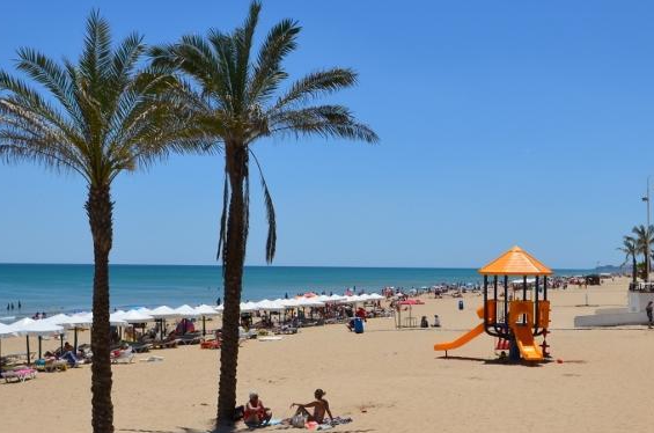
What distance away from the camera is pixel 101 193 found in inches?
507

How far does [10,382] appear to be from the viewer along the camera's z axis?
79.9 ft

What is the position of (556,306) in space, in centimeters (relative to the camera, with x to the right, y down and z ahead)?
(1656, 648, 5654)

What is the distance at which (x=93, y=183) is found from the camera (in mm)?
12861

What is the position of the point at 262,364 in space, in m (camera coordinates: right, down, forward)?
(-2.05, 4.72, 25.53)

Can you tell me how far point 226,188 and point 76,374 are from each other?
13.1 metres

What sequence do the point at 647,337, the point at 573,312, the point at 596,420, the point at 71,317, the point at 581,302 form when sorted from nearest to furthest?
1. the point at 596,420
2. the point at 647,337
3. the point at 71,317
4. the point at 573,312
5. the point at 581,302

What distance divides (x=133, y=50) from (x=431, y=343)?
20.3 metres

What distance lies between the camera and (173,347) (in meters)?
33.4

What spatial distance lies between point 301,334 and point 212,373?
1456 cm

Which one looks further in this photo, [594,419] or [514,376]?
[514,376]

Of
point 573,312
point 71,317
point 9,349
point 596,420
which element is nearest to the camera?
point 596,420

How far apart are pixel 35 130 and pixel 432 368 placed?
1346 centimetres

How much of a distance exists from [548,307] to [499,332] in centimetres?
170

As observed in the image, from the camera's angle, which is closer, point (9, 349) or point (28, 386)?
point (28, 386)

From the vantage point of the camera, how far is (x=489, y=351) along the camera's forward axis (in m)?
26.6

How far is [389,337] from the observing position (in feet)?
111

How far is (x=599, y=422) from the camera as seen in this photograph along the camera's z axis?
12.9 metres

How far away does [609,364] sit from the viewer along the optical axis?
69.0 ft

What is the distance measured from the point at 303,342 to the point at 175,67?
19.8 metres

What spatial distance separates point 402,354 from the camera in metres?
26.3

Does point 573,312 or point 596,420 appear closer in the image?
point 596,420

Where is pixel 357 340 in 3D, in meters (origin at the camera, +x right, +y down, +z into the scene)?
(1.26, 5.15, 32.80)
